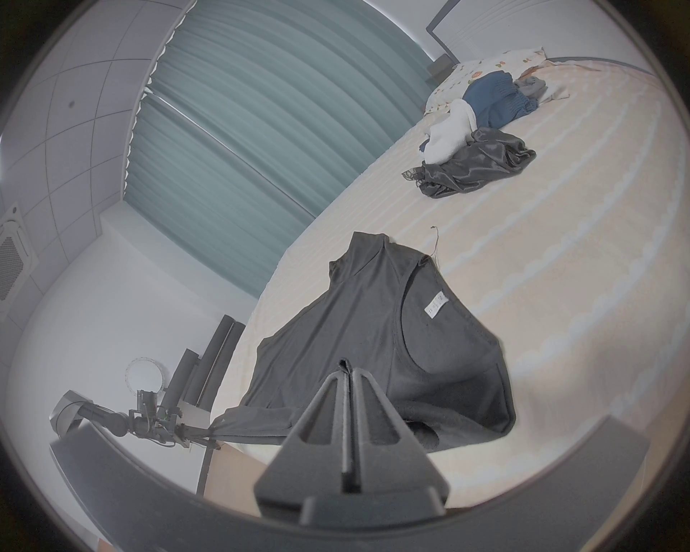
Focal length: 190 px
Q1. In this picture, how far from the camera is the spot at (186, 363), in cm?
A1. Its depth is about 160.4 cm.

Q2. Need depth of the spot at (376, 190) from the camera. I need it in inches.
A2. 27.1 in from the camera.

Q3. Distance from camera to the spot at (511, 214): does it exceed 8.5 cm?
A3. Yes

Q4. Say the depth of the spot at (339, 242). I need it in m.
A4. About 0.641 m from the camera.

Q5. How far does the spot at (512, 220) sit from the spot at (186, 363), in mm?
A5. About 2688 mm.

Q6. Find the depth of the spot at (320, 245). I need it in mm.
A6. 832 mm.

